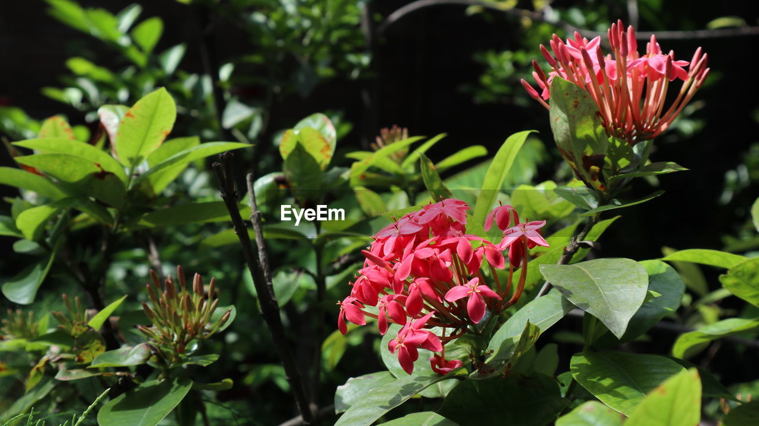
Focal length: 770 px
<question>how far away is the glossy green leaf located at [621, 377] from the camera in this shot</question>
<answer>Around 365 mm</answer>
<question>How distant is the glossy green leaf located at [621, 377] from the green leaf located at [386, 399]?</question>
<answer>Around 112 mm</answer>
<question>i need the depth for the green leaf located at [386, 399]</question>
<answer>Around 363 mm</answer>
